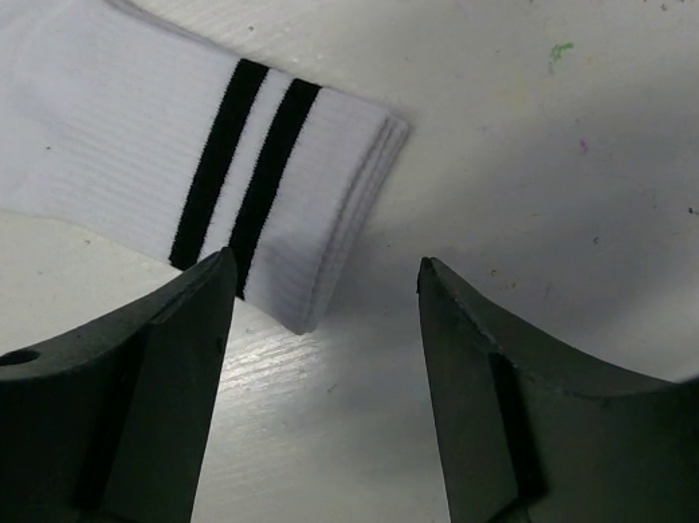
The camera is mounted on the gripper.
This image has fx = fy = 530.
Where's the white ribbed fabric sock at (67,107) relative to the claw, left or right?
left
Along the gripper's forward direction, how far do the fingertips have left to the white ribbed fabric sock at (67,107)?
approx. 5.8 centimetres
